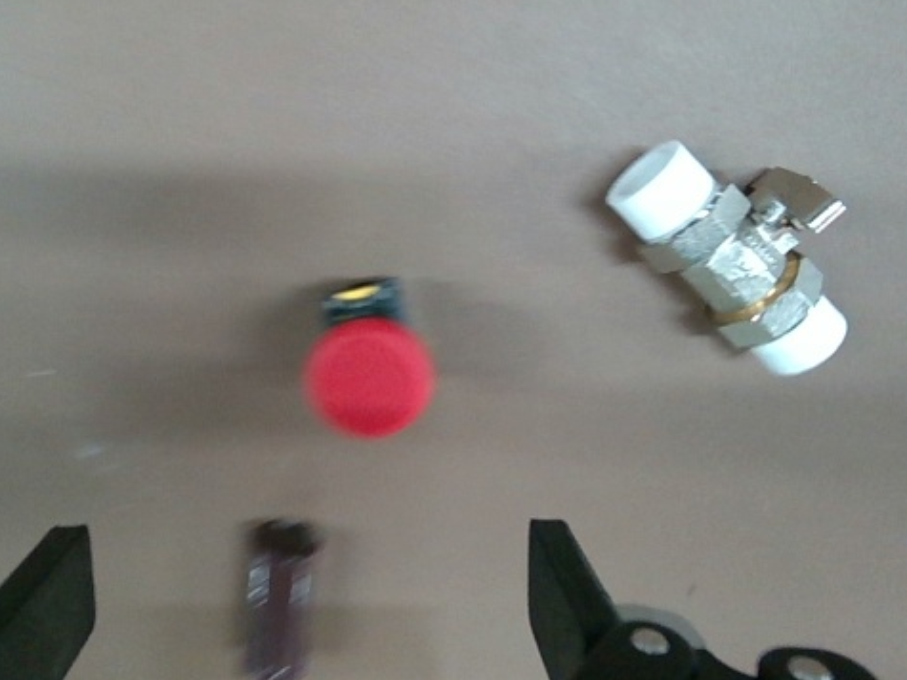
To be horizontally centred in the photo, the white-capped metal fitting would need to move left.
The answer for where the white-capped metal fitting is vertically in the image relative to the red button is up.
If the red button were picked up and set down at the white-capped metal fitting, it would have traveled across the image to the right.
